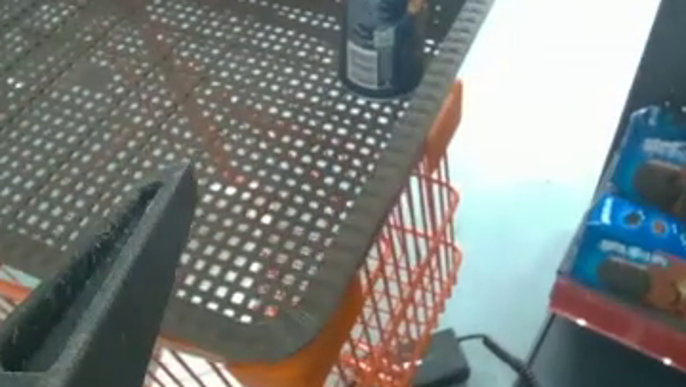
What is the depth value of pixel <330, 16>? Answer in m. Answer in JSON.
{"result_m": 0.533}

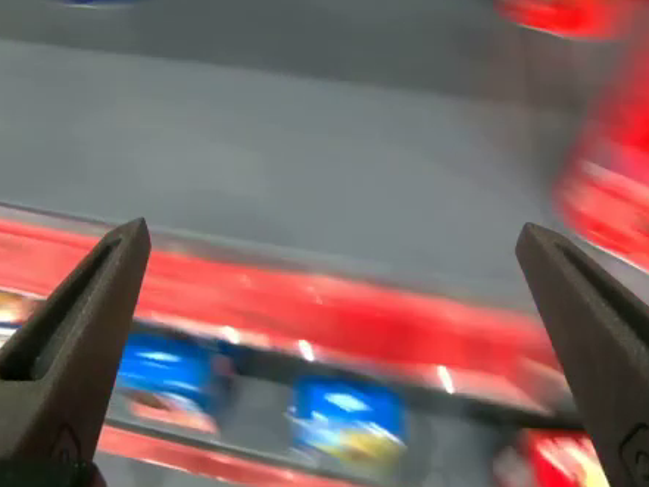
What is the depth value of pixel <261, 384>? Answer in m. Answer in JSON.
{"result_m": 0.579}

